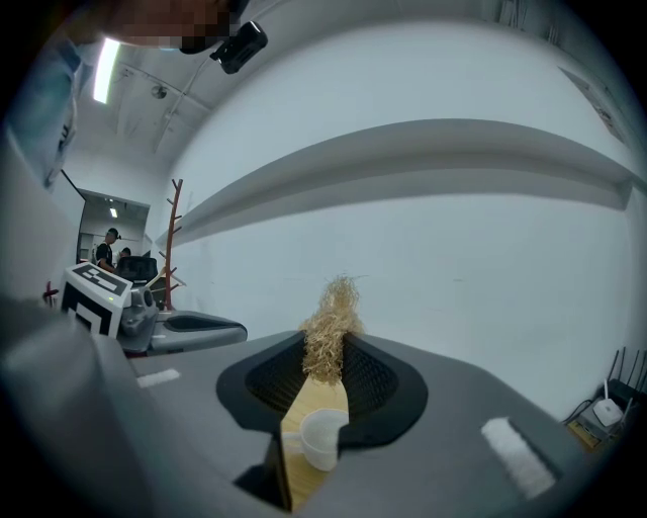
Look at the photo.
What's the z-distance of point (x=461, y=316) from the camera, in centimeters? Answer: Roughly 33.0 cm from the viewpoint.
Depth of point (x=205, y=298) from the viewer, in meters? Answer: Looks like 0.911 m.
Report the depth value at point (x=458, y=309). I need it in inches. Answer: About 13.3 in.
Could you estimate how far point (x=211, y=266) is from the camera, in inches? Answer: Depth: 34.8 in.
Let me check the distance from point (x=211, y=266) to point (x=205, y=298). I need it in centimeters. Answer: 25.8 cm
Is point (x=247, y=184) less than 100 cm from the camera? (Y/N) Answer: Y
